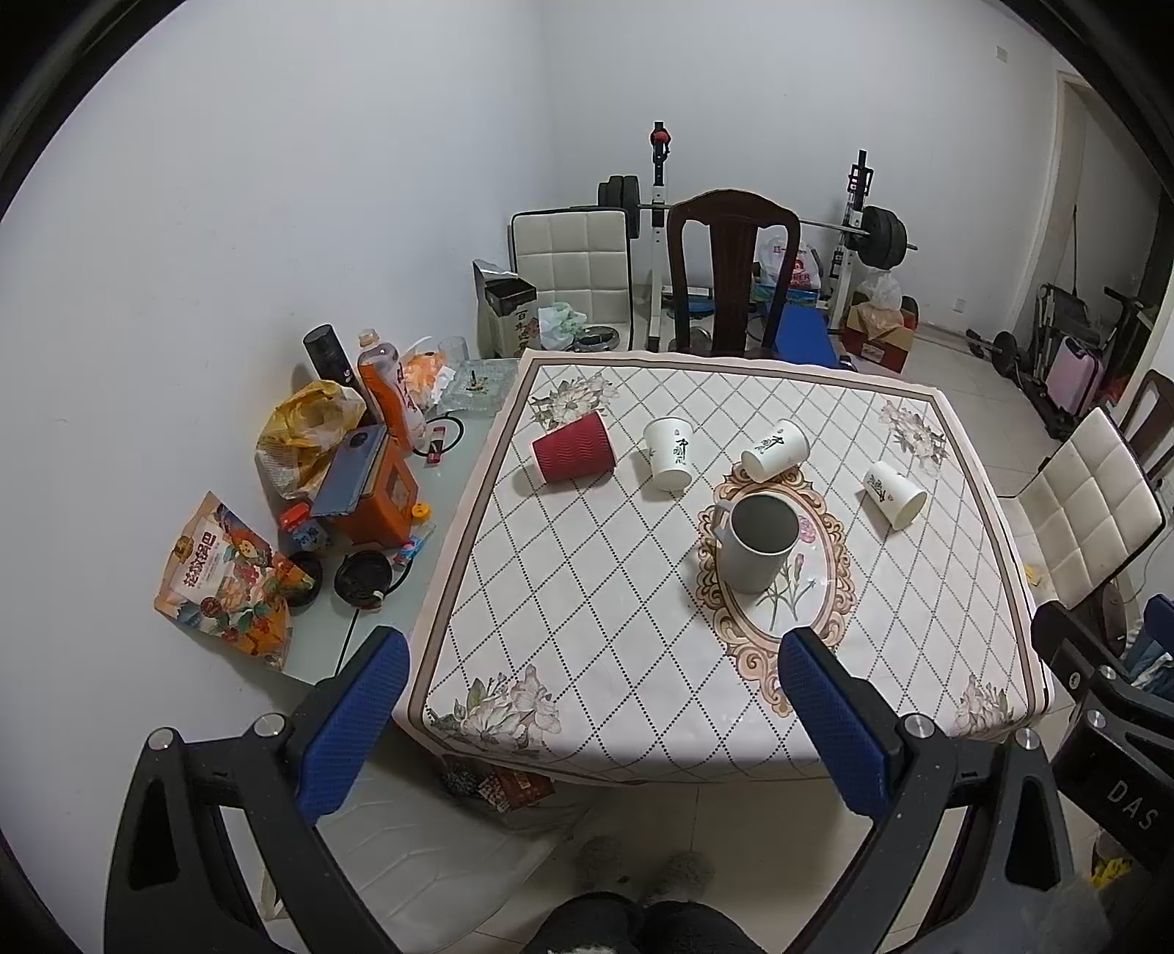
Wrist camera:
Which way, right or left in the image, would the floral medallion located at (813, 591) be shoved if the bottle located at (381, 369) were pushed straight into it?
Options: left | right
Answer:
right
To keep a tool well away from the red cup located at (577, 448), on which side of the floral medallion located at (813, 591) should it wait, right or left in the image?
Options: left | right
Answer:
right
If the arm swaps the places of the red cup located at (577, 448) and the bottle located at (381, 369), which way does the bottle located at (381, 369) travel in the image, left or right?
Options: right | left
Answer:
right
